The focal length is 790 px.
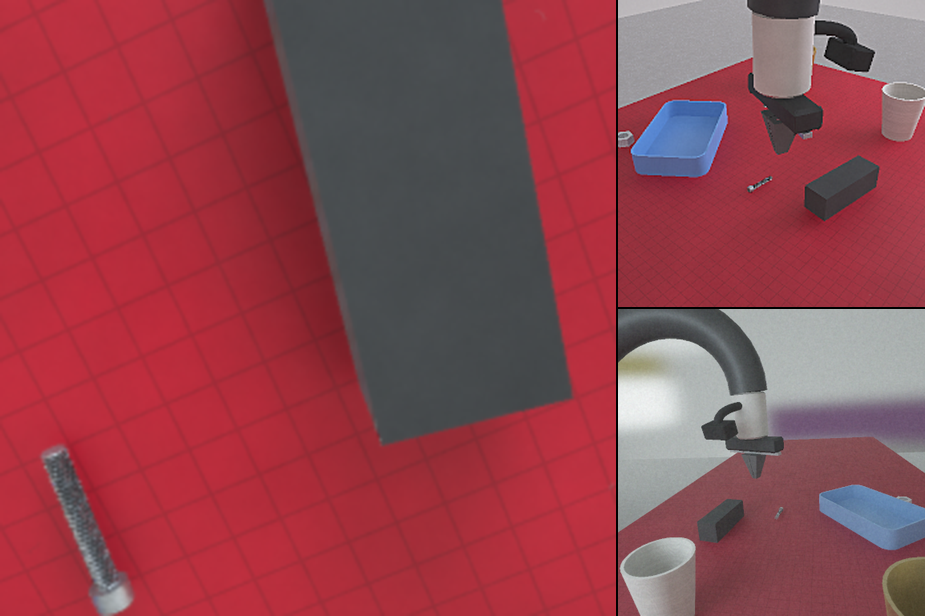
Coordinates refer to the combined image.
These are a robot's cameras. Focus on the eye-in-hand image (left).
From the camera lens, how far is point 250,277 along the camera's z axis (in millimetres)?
167

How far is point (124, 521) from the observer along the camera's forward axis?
0.587 ft

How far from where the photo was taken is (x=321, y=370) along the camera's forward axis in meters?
0.173

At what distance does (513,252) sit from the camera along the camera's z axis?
13.5 cm

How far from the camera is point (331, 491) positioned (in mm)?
180

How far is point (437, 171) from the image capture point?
131mm

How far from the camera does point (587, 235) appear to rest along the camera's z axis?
0.170 meters
